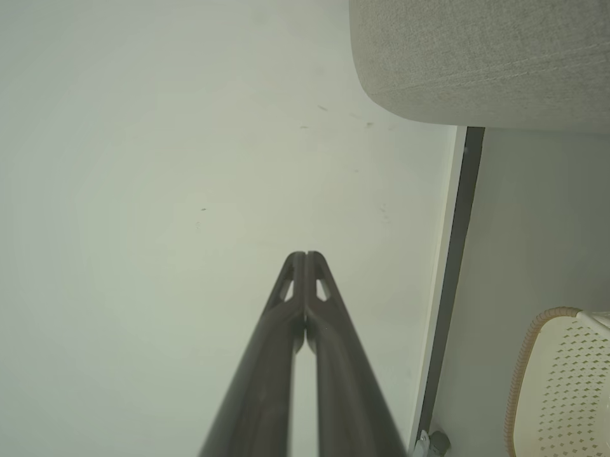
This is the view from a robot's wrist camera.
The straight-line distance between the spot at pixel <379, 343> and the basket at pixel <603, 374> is 49.2 centimeters.
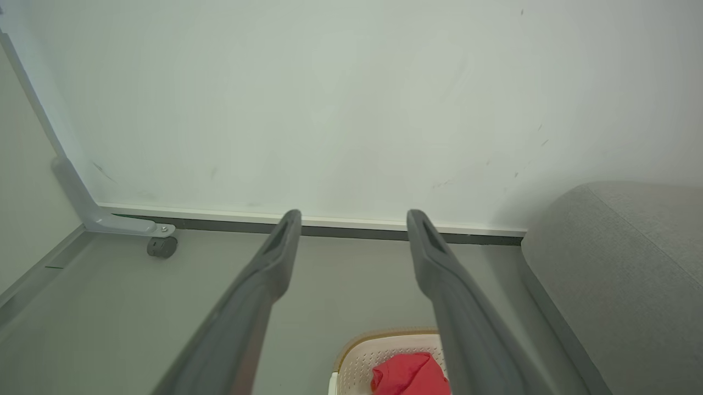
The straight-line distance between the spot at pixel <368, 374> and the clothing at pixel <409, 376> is 8.2 centimeters.
